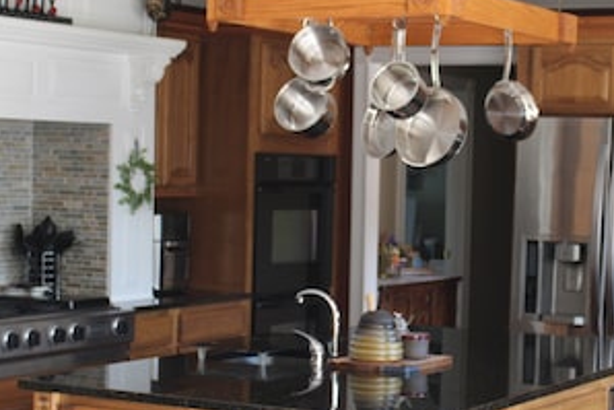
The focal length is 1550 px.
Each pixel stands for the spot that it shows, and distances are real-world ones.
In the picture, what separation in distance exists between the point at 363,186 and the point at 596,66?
1.97 meters

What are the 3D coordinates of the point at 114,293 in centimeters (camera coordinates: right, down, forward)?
(-87, 40, 704)

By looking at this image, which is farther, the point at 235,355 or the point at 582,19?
the point at 582,19

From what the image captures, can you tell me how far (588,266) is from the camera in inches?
275

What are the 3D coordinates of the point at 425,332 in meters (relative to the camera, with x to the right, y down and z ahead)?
(0.43, 0.46, 5.62)

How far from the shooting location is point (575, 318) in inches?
276

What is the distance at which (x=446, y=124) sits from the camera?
5010mm

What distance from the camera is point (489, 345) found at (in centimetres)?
553

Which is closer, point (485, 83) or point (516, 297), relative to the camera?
point (516, 297)

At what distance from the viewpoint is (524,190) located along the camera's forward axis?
7136 millimetres

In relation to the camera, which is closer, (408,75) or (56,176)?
(408,75)

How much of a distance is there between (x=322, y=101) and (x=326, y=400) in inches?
57.0

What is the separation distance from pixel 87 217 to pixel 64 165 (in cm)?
27

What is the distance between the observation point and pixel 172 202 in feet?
26.4

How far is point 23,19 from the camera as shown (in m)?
6.36

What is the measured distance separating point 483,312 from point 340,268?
1.98 m

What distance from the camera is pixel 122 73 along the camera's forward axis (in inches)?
277

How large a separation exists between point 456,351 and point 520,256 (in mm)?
1852

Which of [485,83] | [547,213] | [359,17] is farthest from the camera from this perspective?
[485,83]

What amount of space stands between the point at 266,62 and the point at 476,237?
3.06 meters

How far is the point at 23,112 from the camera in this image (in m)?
6.52

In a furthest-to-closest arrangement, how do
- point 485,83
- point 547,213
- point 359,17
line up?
point 485,83, point 547,213, point 359,17

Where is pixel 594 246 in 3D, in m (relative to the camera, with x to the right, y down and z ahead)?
(1.30, 0.19, 6.96)
